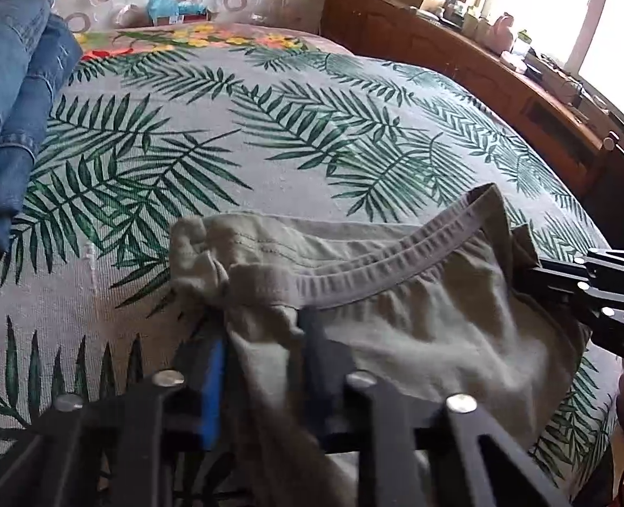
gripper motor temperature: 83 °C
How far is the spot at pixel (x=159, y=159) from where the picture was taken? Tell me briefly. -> Close to 169 mm.
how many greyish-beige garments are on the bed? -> Just one.
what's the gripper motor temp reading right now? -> The gripper motor is reading 83 °C.
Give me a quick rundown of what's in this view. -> A greyish-beige garment with an elastic-looking waistband is on a bed covered in a green palm-leaf print, with black gripper parts around it. Blue denim shows at the left edge. A wooden cabinet with assorted items on top runs along the back right, next to a bright window.
